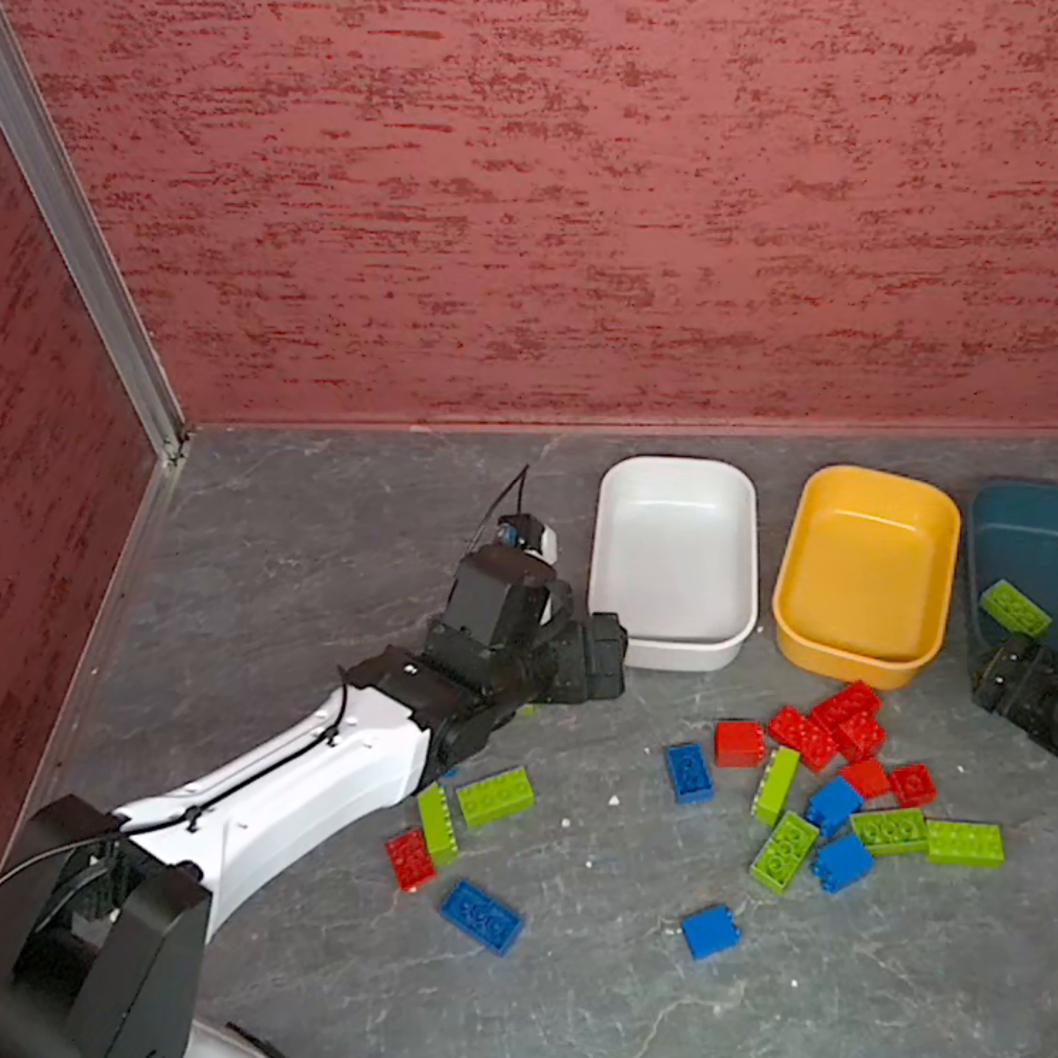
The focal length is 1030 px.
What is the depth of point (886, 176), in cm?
100.0
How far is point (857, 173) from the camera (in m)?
0.999
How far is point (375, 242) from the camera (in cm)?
106.5
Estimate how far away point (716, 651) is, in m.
0.974
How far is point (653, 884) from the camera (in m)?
0.894
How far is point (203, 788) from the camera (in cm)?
50.5
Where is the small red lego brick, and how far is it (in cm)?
(408, 855), 89.1 cm
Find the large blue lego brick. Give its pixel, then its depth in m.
(483, 919), 0.859 m
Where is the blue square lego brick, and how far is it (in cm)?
(710, 930), 87.0 cm
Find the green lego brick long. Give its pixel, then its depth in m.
(483, 803), 0.923 m
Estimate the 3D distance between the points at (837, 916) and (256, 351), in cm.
86.6
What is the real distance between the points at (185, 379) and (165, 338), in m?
0.064
